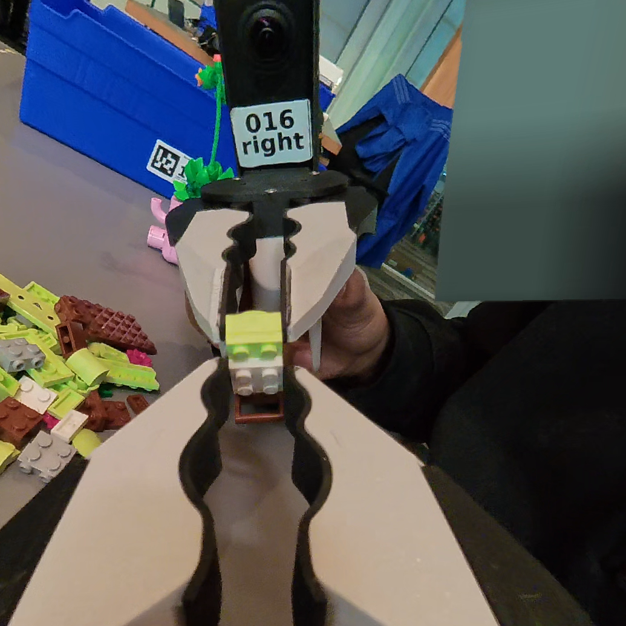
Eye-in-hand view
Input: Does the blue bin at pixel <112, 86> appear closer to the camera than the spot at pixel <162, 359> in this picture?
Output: no
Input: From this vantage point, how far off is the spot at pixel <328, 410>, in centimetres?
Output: 11.0
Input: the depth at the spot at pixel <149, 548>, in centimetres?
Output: 6.8
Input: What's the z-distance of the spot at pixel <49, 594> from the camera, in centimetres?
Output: 5.9
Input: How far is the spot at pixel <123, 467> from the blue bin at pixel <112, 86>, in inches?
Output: 17.8
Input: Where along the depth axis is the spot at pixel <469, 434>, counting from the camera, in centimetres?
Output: 28.2
